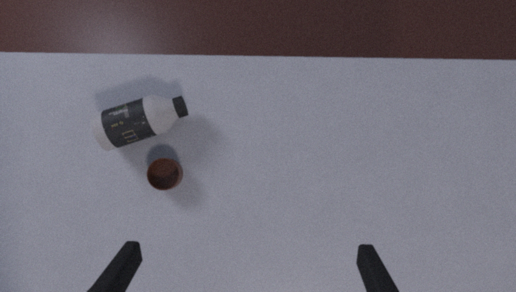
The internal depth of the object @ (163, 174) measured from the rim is 2.2 centimeters.
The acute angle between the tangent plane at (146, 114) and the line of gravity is 86 degrees.
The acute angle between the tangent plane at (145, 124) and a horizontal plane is 30 degrees.
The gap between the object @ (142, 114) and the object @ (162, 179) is 3.3 centimeters.
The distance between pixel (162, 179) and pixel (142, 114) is 10.5 centimeters.
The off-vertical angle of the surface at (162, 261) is 90 degrees.
